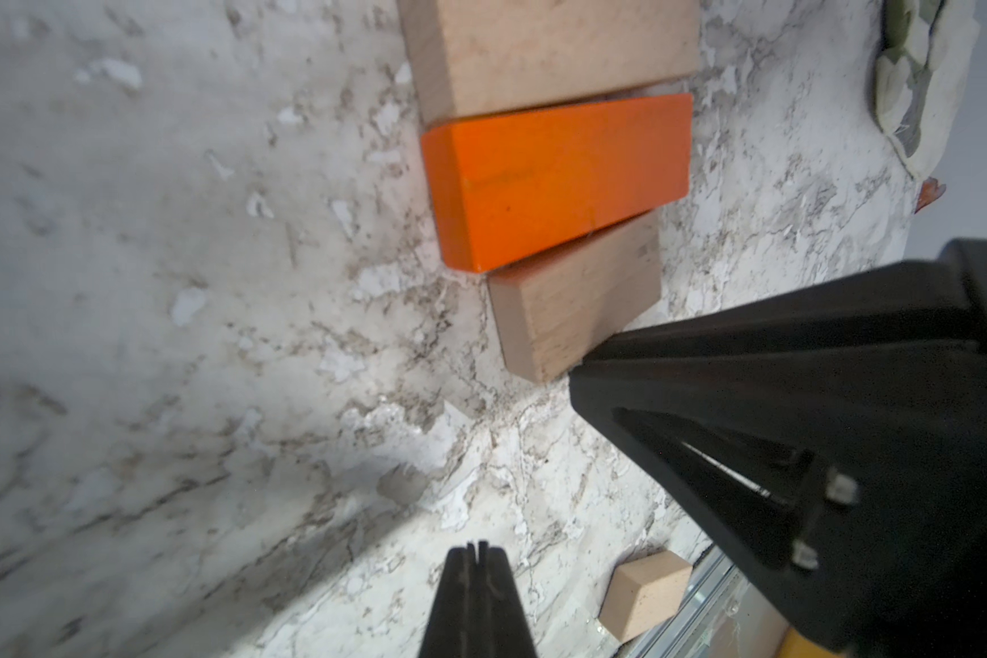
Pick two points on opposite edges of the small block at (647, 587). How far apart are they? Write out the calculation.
Physical span ≈ 4.4 cm
Endpoints: (629, 639), (659, 553)
Span in the image = sqrt((659 - 629)^2 + (639 - 553)^2) = 91 px
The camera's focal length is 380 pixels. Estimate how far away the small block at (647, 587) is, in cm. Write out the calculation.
Distance from the camera = focal length * physical span / span in the image = 380 * 4.4 / 91 = 18.4 cm
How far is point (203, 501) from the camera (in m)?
0.076
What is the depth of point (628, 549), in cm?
19.4
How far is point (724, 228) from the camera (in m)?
0.176
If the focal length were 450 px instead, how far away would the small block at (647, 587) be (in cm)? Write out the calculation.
Distance from the camera = focal length * physical span / span in the image = 450 * 4.4 / 91 = 21.8 cm
